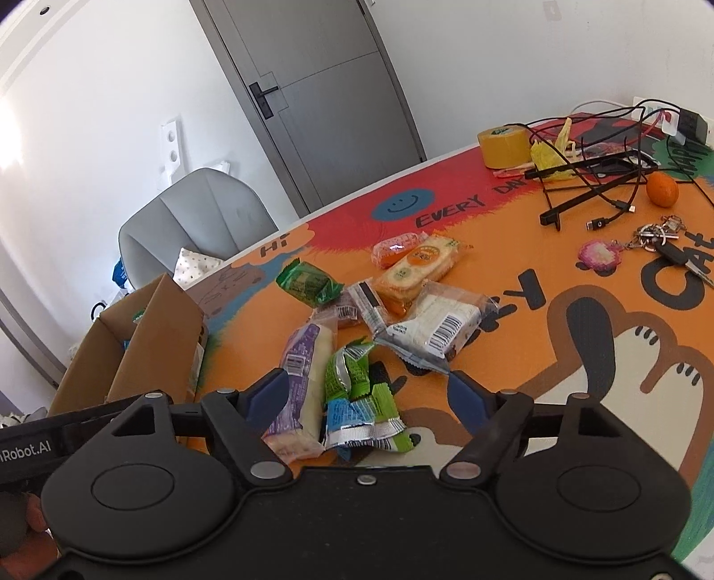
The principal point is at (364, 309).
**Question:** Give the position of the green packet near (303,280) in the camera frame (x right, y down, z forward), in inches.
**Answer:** [-2.2, -0.5, 11.4]

